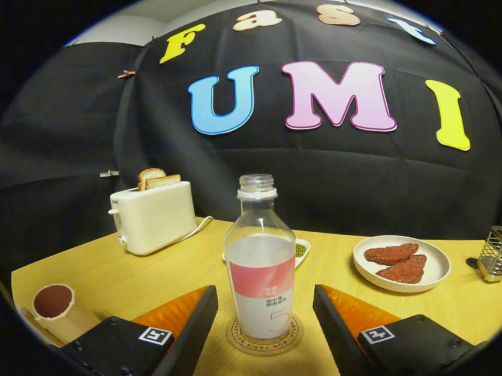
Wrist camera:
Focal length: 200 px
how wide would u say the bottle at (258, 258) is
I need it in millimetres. 51
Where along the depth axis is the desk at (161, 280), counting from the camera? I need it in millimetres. 306
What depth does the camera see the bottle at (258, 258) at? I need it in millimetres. 123
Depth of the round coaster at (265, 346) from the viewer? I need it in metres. 0.144
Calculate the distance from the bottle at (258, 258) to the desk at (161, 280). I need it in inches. 11.4
